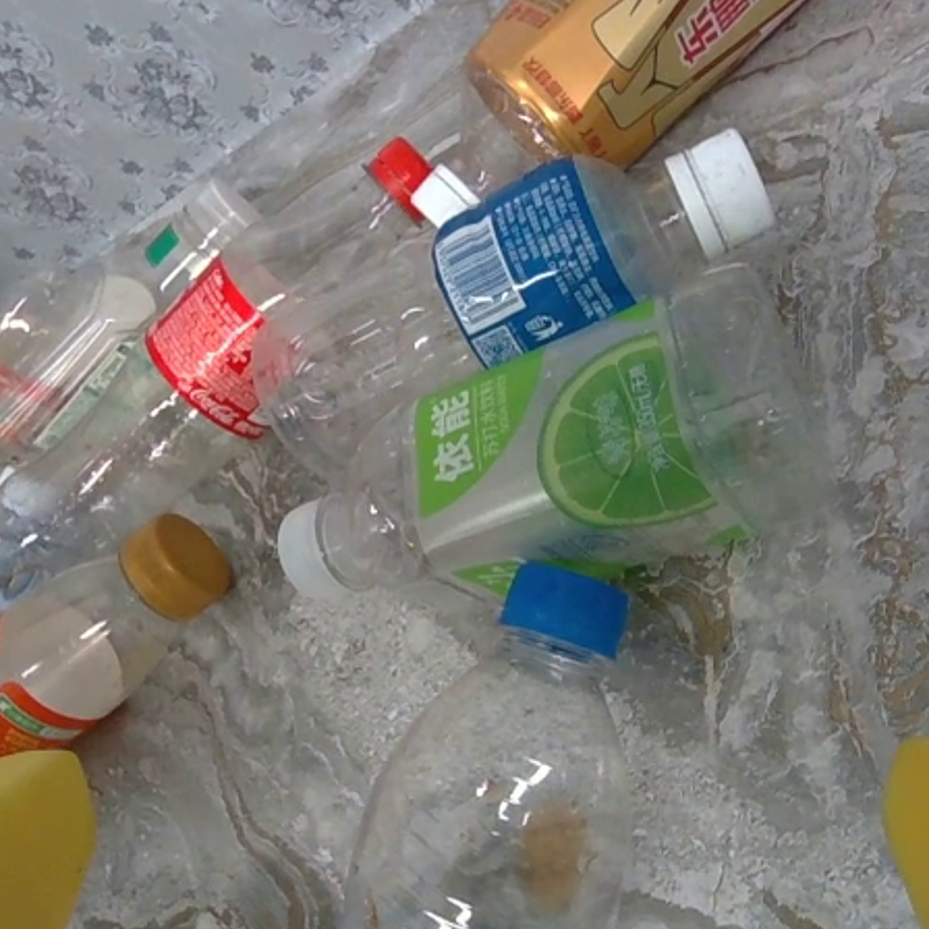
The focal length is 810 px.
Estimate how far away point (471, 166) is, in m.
0.278
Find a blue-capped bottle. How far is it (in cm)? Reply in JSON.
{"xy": [492, 855], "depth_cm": 17.5}
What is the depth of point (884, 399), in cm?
21.3
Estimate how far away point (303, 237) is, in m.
0.396
